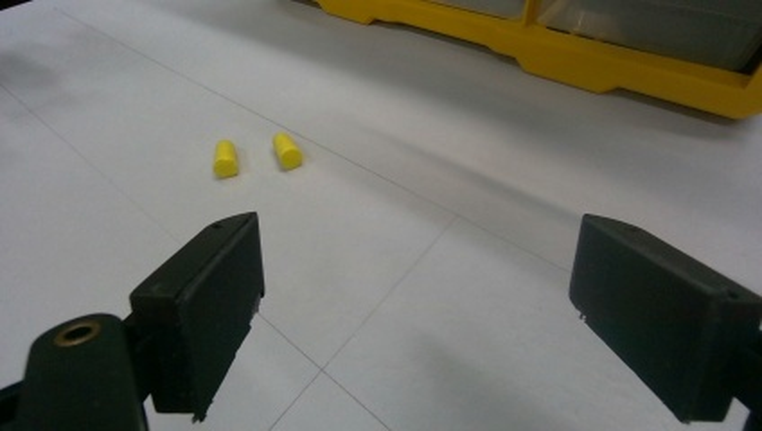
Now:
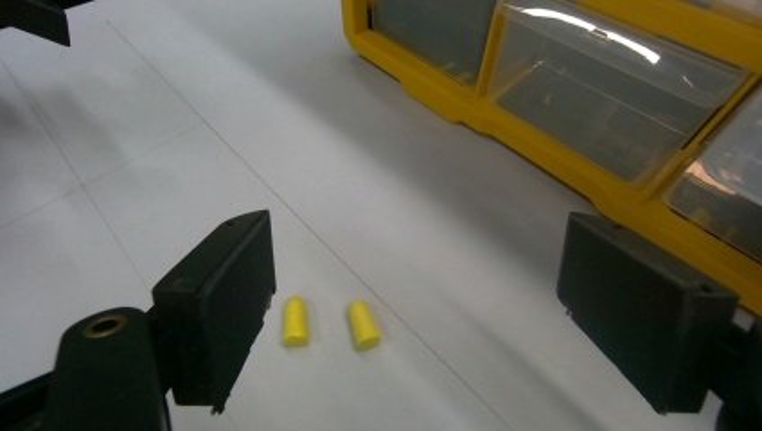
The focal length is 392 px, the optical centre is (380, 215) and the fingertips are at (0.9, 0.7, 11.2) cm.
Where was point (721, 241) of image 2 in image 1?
[597, 41]
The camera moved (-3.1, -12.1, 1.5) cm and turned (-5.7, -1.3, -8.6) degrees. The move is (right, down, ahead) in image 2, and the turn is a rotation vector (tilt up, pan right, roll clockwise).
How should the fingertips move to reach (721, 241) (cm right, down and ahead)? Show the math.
Same point in image 1: (597, 41)
Lens distortion: small
Without the rotation = (597, 41) rotated by (5.7, 1.3, 8.6) degrees = (648, 27)
Parallax in y = 27 - 241 = -214 px
Pixels from centre = 27 - 215 = -188 px
Depth = (focal length * move down - pixels from centre * move ahead) / parallax = (392 * (-12.1) - (-188) * 1.5) / (-214) = (-4743.2 - (-282)) / (-214) = -4461.2 / (-214) = 20.8 cm
Right of the camera: about 18.3 cm
Down from the camera: about 1.4 cm
Offset = (right, down, depth) - fingertips = (18.3, 1.4, 20.8) - (0.9, 0.7, 11.2) = (17.4, 0.7, 9.6) cm
Is that point where the fingertips would close? no
